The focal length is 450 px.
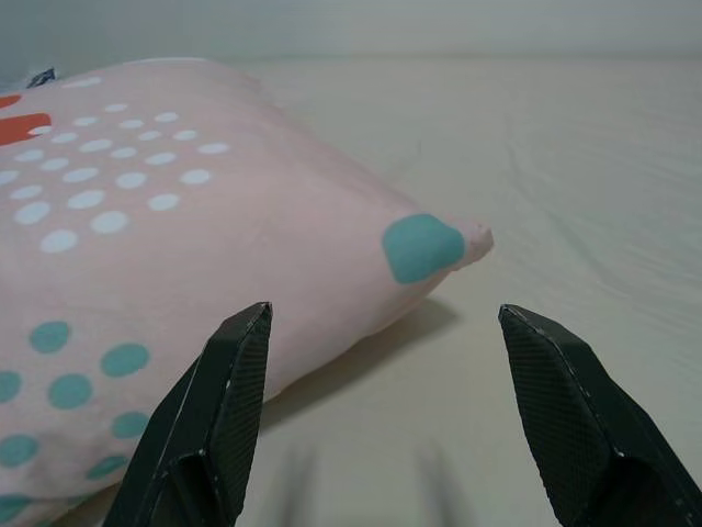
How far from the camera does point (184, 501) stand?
0.067m

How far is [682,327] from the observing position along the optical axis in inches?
11.50

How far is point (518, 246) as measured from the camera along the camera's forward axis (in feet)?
1.169

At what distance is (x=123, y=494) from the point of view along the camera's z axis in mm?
63

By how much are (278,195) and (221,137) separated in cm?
6.5

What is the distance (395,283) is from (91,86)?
263 mm

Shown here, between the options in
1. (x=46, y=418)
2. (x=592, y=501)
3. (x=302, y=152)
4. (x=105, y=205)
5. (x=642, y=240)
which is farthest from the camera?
(x=642, y=240)

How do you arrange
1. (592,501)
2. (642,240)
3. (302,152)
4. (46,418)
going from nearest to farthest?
(592,501) → (46,418) → (302,152) → (642,240)

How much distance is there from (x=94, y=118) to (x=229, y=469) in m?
0.274

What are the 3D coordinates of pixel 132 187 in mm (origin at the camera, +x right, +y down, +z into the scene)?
(-105, -35, 215)

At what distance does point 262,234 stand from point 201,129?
0.097 meters

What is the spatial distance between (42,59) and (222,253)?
98.0 cm

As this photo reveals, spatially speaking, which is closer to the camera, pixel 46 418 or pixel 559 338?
pixel 559 338

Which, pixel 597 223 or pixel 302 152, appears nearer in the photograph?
pixel 302 152

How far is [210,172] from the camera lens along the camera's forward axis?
0.221 meters

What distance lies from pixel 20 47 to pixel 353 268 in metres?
1.032

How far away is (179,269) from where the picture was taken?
190 millimetres

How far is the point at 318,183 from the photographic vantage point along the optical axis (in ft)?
0.734

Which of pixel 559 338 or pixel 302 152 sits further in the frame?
pixel 302 152

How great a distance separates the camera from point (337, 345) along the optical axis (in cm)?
22.0

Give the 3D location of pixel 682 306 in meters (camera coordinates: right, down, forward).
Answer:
(0.231, 0.033, 0.308)

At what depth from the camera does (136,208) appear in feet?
0.665

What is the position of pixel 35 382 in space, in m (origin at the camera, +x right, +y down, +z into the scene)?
(-0.119, 0.047, 0.170)
